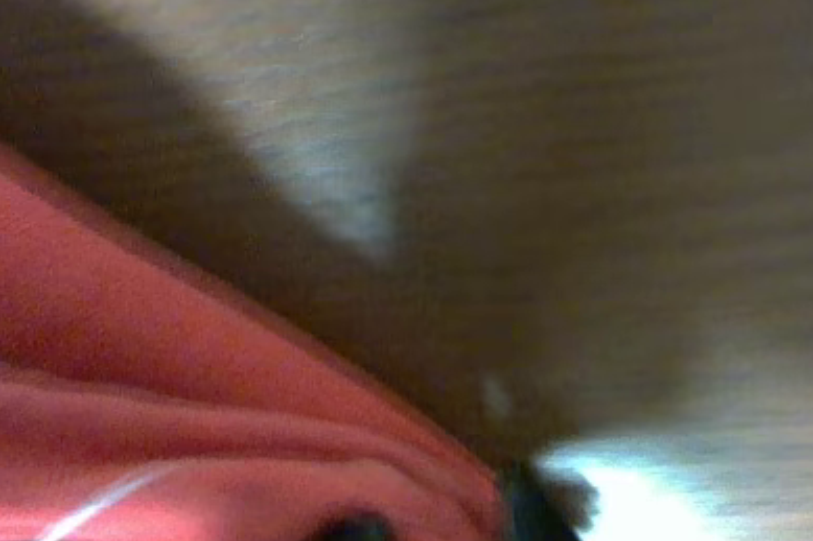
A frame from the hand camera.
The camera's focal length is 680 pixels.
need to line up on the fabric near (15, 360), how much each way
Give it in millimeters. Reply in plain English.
Move 62mm to the left and 19mm up to align with the fabric near (15, 360).

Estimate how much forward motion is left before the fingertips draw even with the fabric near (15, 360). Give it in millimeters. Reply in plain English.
The fabric near (15, 360): 12mm.

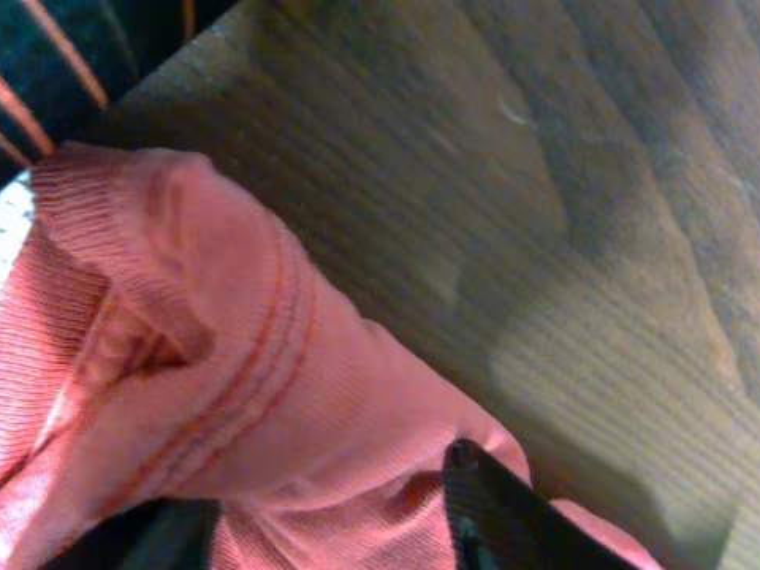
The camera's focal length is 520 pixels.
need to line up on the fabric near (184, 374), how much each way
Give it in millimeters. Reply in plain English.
Move 21mm to the left and 26mm up to align with the fabric near (184, 374).

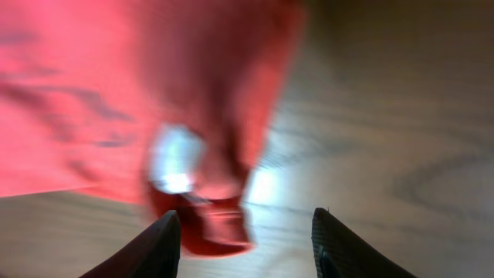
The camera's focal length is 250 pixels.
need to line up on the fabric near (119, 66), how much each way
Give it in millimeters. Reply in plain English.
Move 80mm to the left and 47mm up to align with the fabric near (119, 66).

